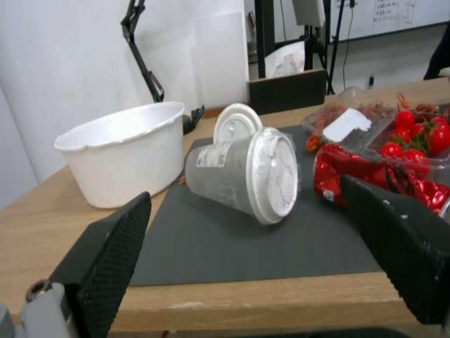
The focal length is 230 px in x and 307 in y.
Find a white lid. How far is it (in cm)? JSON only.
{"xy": [238, 122], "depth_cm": 37.4}
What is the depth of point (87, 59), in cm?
78.7
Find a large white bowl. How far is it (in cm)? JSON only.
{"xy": [124, 154], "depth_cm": 33.4}
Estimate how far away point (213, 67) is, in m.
0.72
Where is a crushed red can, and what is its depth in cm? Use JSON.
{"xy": [335, 162], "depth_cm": 26.9}
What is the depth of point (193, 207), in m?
0.34
